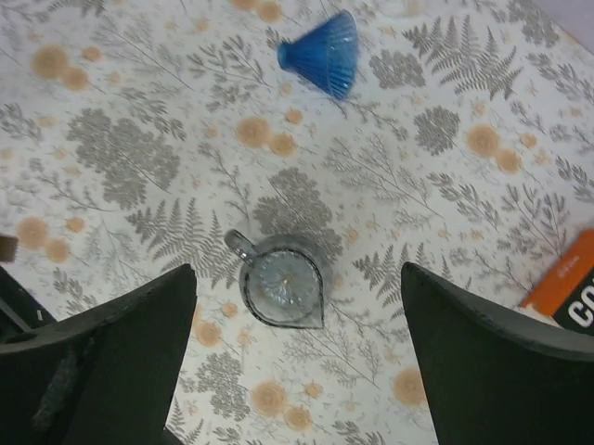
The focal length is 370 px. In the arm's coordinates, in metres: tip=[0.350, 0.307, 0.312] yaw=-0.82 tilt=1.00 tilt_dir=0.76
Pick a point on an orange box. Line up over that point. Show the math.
Orange box: at (575, 287)
Spot straight below the gripper: (302, 272)
Offset right in the image ≈ 0.290 m
Offset up in the image ≈ -0.018 m
Image right, in the arm's axes = (cos(yaw), sin(yaw)) = (cos(-0.82), sin(-0.82)) = (0.682, -0.731)
Image up, in the arm's axes = (-sin(yaw), cos(yaw)) = (0.731, 0.682)
Move = offset right × image right + offset up × image up = 0.290 × (0.682, -0.731) + (-0.018) × (0.731, 0.682) = (0.185, -0.224) m
Goal = tip + move = (0.350, 0.307) + (0.185, -0.224) = (0.535, 0.083) m
Distance to move = √(0.185² + (-0.224)²) = 0.291 m
Lined up before moving (within 0.02 m)? 0.291 ≥ 0.02, so no
